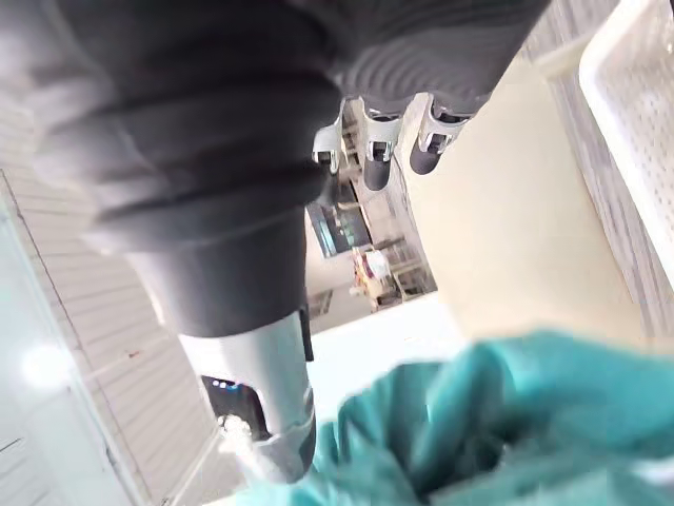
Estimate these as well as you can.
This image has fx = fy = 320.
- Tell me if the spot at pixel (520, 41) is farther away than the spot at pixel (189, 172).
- Yes
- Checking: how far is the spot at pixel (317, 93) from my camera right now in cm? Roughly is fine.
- 6 centimetres
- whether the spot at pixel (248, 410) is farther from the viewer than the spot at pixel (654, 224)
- No
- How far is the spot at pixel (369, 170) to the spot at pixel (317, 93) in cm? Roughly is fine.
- 14 centimetres
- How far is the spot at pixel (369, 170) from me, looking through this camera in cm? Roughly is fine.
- 19 centimetres
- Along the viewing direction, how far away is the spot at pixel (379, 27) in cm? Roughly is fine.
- 6 centimetres
